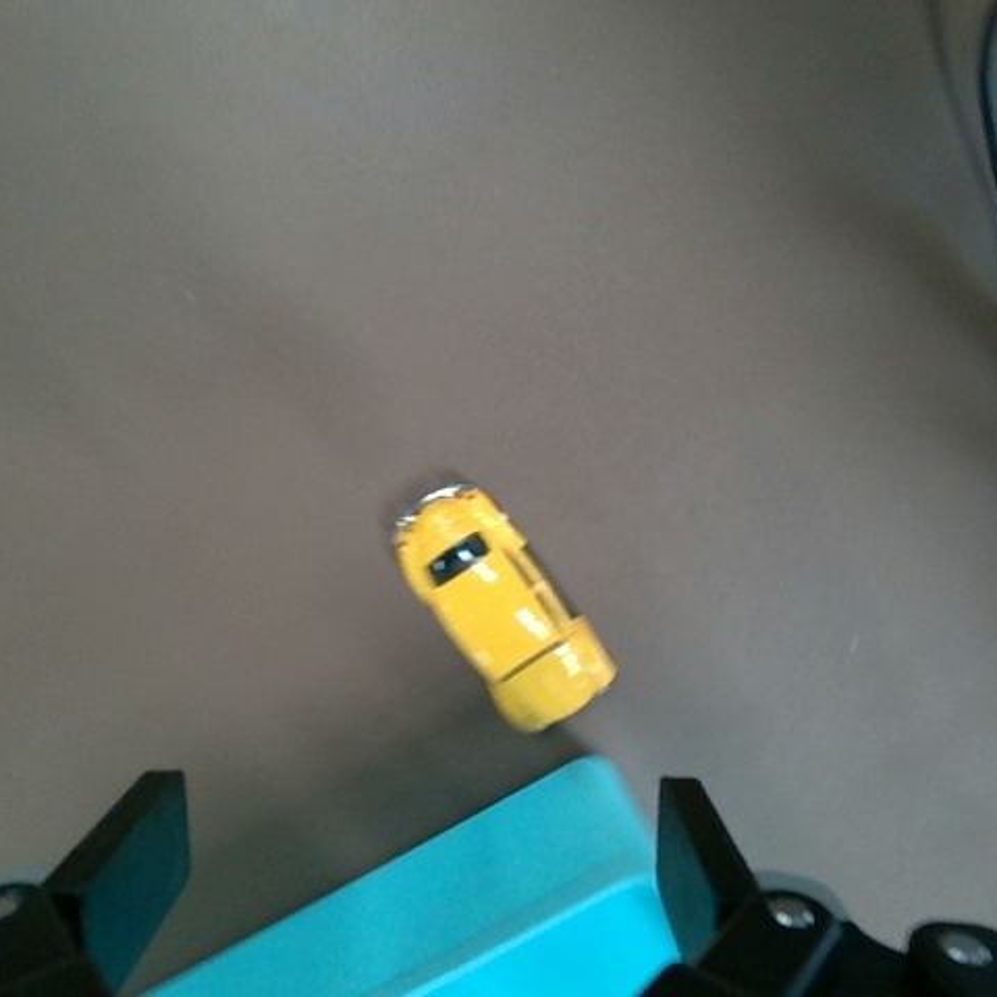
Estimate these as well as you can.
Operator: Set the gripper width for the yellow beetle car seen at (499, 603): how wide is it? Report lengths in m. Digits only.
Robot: 0.047
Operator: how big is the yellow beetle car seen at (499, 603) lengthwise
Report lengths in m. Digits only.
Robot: 0.105
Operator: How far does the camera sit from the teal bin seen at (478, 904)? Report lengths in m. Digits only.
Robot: 0.281
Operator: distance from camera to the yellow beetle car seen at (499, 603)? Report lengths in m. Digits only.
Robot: 0.308
